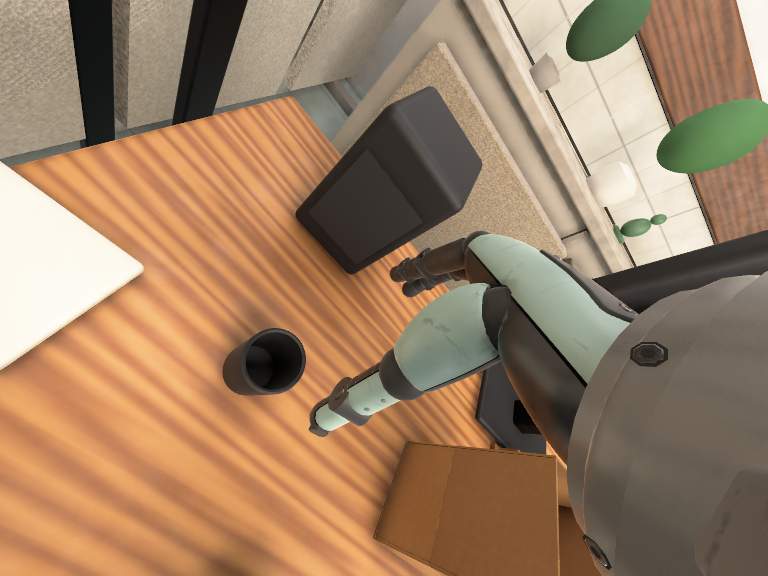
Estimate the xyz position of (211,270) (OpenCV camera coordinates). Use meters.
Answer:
(-0.196, -0.020, 0.310)

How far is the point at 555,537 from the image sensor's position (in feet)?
0.75

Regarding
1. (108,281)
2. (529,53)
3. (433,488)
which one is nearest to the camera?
(108,281)

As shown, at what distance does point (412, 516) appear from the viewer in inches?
12.69

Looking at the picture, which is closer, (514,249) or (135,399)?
(514,249)

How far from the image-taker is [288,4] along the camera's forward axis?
0.79m

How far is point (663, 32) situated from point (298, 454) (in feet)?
6.88

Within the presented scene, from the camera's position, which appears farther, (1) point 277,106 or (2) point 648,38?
(2) point 648,38

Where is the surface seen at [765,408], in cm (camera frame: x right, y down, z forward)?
(3.6, 1.1, 2.6)

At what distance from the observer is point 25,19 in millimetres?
427

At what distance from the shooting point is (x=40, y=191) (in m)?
0.23

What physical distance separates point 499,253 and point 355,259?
323mm

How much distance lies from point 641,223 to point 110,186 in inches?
75.63

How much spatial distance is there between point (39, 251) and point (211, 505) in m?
0.26

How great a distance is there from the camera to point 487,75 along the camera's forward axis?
1.01 m

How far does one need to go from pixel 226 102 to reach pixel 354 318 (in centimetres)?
100.2

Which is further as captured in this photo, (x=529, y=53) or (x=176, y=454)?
(x=529, y=53)

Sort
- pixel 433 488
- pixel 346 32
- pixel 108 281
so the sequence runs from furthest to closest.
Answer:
1. pixel 346 32
2. pixel 433 488
3. pixel 108 281

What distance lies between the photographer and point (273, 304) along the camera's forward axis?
346mm

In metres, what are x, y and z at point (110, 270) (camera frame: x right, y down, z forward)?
(-0.243, -0.016, 0.243)

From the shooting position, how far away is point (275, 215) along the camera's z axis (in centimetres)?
38.8

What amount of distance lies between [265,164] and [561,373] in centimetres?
45.5

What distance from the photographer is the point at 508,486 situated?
28.0 cm
